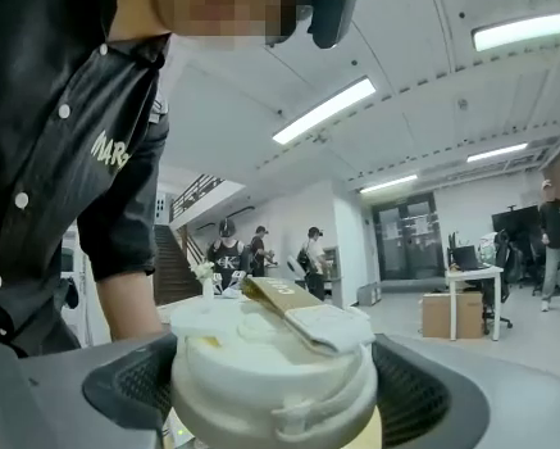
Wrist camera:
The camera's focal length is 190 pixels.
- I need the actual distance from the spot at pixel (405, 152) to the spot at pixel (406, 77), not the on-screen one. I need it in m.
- Straight line: 1.801 metres.
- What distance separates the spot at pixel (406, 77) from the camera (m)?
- Around 1.670 metres.
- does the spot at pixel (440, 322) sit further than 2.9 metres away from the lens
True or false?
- false
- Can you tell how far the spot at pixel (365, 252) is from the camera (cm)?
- It's roughly 486.0 centimetres from the lens.
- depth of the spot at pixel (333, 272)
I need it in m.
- Around 3.694 metres.
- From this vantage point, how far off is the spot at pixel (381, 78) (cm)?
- Roughly 174.6 centimetres.
